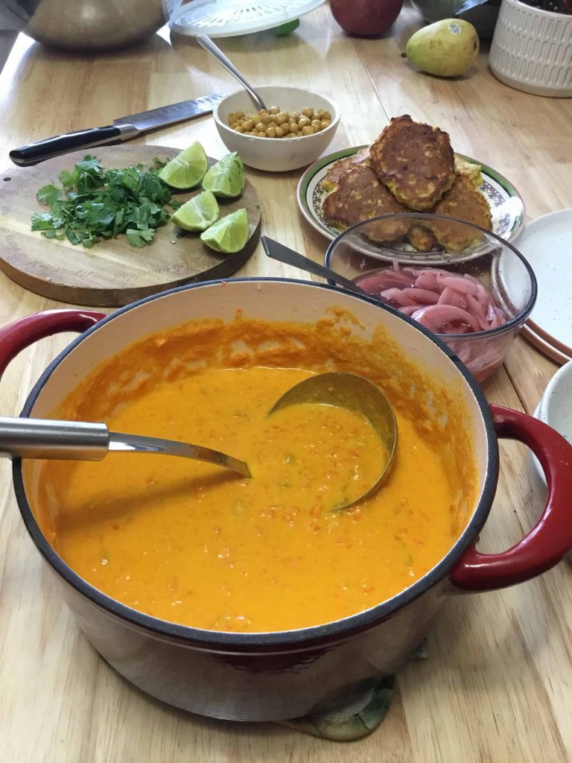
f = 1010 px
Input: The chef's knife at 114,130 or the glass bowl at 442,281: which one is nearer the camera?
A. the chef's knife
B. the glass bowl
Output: B.
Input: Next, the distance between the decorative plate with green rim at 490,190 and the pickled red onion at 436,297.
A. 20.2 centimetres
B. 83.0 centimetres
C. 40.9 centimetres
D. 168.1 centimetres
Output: A.
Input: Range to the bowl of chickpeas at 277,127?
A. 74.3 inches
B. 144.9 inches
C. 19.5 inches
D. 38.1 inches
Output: D.
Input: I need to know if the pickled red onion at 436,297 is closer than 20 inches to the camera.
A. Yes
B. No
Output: B.
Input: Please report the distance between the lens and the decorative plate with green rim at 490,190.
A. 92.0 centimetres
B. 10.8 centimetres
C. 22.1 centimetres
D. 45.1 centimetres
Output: A.
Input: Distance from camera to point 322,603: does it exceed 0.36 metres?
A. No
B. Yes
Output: B.
